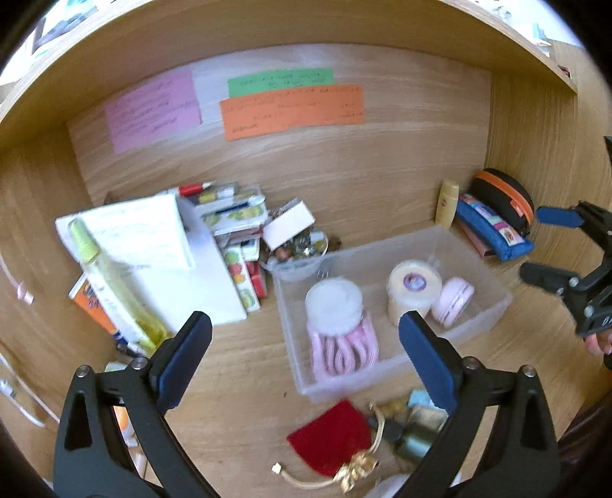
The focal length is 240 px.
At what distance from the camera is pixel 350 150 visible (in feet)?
1.103

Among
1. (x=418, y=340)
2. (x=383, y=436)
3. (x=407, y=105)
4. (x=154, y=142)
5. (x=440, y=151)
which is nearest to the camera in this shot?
(x=418, y=340)

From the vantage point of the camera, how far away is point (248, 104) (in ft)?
0.876

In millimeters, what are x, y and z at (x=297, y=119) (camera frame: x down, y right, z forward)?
(-179, -11, 294)

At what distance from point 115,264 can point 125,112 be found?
8.52 inches

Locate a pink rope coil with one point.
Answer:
(344, 344)

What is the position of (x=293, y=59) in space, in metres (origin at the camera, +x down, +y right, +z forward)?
(-0.249, -0.016, 0.239)

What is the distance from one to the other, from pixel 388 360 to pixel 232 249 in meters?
0.205

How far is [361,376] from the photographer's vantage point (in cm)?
16.5

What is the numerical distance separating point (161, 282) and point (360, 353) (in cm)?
25.1

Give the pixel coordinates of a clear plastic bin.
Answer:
(493, 306)

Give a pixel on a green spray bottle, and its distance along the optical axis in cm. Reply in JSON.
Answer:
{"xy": [114, 290], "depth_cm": 20.1}

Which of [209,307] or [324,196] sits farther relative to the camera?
[324,196]

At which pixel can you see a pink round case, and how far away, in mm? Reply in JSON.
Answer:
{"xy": [454, 302], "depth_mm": 217}

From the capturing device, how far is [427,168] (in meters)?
0.374

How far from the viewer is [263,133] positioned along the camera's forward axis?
0.298m

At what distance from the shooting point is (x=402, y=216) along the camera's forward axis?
42.3 cm

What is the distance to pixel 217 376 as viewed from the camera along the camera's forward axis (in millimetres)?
243

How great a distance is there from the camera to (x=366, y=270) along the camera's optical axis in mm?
317

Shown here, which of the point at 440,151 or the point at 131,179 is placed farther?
the point at 440,151

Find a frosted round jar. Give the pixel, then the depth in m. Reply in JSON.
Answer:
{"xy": [334, 304], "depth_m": 0.250}

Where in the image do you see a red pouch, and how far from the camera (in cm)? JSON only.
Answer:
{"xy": [330, 437], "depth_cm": 17.1}
